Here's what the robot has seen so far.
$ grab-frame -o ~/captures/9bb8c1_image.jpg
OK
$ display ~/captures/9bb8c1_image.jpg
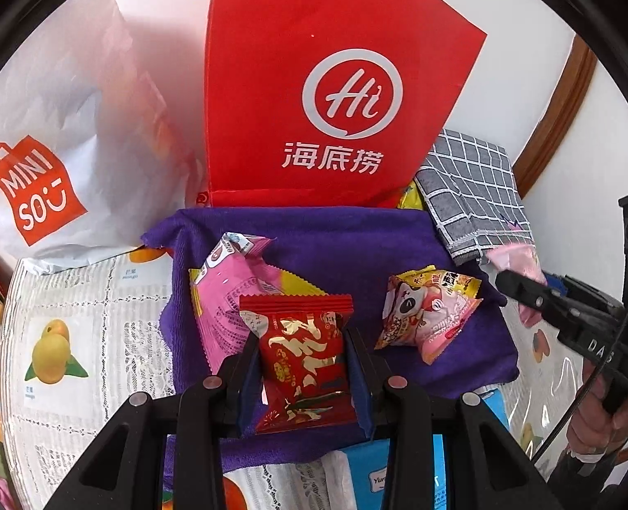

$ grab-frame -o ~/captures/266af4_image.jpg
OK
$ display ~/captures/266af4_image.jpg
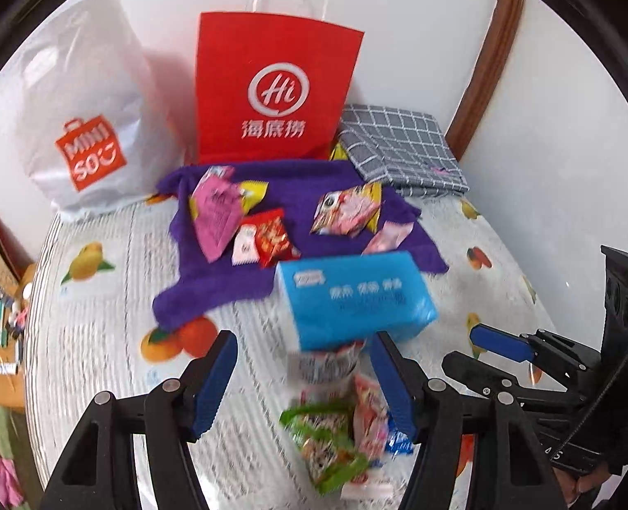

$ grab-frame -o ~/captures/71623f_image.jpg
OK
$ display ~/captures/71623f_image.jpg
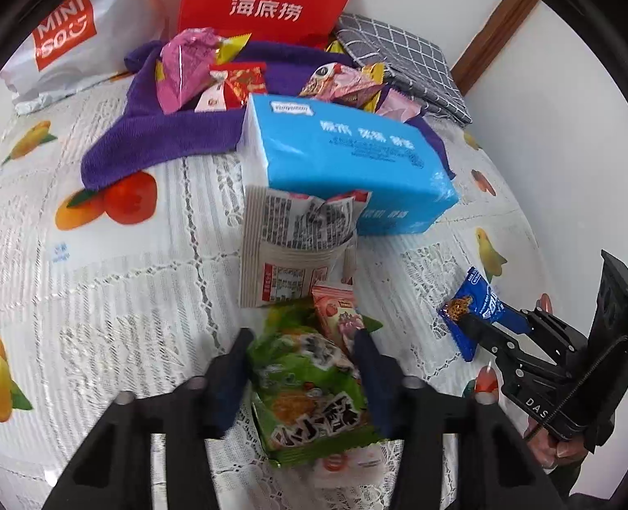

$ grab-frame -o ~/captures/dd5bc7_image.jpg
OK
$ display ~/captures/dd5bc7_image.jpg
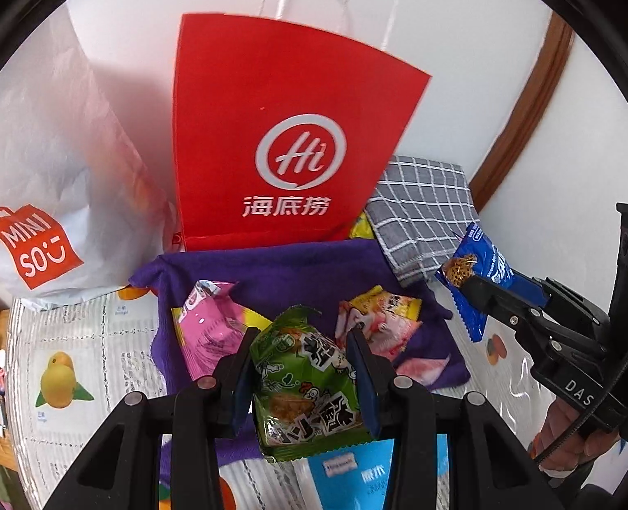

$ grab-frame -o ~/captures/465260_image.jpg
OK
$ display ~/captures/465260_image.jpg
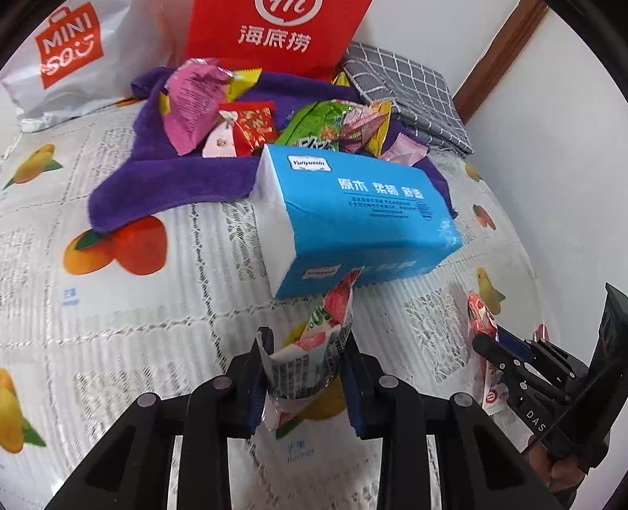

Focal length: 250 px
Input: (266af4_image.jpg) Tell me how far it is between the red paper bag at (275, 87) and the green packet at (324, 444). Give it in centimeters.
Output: 40.1 cm
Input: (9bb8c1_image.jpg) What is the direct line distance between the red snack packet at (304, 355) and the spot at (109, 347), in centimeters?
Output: 18.0 cm
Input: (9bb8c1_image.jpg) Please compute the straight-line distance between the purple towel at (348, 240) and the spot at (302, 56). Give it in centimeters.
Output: 19.2 cm
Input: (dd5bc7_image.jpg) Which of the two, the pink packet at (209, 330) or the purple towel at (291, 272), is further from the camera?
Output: the purple towel
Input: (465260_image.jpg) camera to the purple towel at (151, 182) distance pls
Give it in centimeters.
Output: 14.3 cm
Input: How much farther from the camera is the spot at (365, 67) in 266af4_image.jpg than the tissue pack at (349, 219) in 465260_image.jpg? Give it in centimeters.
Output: 27.5 cm
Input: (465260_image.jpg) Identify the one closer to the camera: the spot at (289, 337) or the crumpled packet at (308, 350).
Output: the crumpled packet at (308, 350)
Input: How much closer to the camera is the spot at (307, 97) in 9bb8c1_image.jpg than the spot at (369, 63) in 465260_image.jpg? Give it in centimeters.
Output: 20.8 cm
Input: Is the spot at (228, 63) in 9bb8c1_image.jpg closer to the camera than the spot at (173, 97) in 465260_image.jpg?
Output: yes
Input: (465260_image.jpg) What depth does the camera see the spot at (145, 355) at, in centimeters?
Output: 11.3 cm
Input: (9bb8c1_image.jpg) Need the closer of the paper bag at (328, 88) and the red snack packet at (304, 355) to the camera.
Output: the red snack packet
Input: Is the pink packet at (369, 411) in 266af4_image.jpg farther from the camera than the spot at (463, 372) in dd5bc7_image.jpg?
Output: no
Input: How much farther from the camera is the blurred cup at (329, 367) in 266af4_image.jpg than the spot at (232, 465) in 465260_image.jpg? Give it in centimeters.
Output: 9.3 cm
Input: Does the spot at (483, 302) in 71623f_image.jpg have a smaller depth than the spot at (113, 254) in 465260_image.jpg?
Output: no
